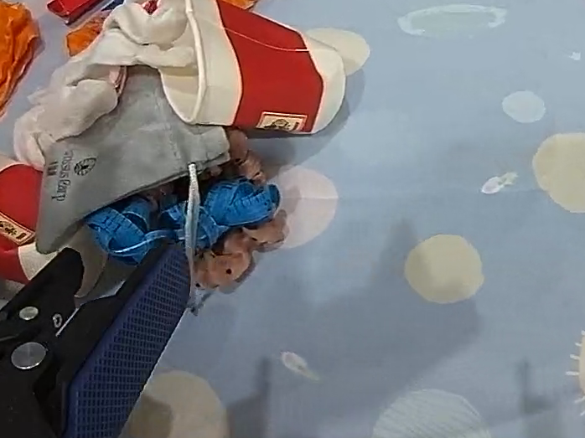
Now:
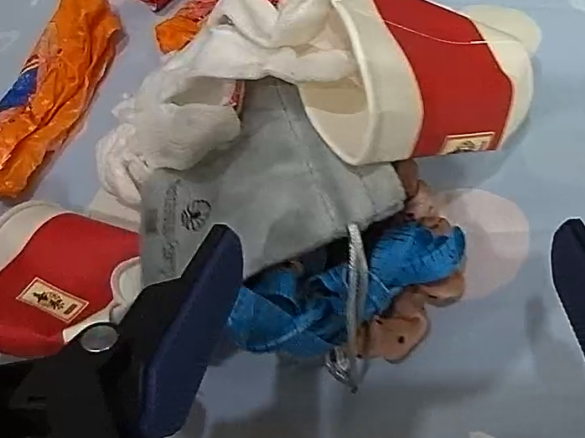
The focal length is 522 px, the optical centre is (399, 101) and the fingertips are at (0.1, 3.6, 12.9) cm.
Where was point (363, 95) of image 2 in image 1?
[197, 75]
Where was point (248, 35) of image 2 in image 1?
[128, 35]
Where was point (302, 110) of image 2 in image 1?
[162, 89]
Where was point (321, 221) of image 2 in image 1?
[169, 161]
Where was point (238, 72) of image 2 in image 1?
[119, 60]
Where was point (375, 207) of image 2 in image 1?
[208, 154]
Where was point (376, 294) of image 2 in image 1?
[207, 225]
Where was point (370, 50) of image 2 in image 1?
[206, 44]
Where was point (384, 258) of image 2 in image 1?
[215, 200]
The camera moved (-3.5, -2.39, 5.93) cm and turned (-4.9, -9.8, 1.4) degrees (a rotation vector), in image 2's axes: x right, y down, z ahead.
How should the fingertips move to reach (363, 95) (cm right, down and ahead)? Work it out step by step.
Match in image 1: (197, 75)
Lens distortion: too large to triangulate
Depth ≈ 14.8 cm
Right of the camera = (x − centre x) × depth ÷ focal length = (363 − 399) × 14.8 ÷ 522 = -1.0 cm
Down from the camera = (y − centre y) × depth ÷ focal length = (95 − 101) × 14.8 ÷ 522 = -0.2 cm
From the fingertips = (right, down, depth) − fingertips = (-1.0, -0.2, 14.8) − (0.1, 3.6, 12.9) = (-1.1, -3.8, 1.9) cm
Between the fingers? no
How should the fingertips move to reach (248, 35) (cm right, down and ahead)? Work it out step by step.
Match in image 1: (128, 35)
Lens distortion: too large to triangulate
Depth ≈ 16.7 cm
Right of the camera ≈ -5.0 cm
Down from the camera ≈ -2.2 cm
From the fingertips = (right, down, depth) − fingertips = (-5.0, -2.2, 16.7) − (0.1, 3.6, 12.9) = (-5.1, -5.8, 3.8) cm
Between the fingers? no
